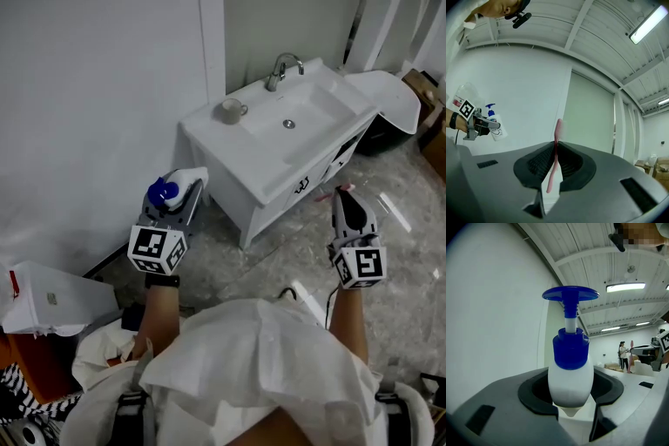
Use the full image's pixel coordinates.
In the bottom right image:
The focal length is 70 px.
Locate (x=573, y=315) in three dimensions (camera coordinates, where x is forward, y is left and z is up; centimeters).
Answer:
(6.5, -1.6, 2.0)

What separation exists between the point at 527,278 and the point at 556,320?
96.1 cm

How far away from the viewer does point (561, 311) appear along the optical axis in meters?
1.739

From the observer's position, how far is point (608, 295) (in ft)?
5.304

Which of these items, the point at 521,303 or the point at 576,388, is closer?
the point at 576,388

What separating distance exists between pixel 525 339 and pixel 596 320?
3.623 metres

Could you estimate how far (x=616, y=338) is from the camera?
3.712 m

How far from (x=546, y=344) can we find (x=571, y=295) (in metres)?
1.013

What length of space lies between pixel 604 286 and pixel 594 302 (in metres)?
0.703

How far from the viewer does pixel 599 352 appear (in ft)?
13.708

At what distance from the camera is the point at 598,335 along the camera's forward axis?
13.997ft

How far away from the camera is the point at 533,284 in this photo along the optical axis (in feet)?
2.273

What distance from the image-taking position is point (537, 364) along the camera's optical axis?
0.601 metres

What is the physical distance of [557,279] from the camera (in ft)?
4.574

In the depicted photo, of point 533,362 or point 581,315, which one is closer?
point 533,362

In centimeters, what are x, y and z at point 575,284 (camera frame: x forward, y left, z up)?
(148.3, -43.1, 135.9)

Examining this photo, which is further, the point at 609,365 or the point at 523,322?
the point at 609,365
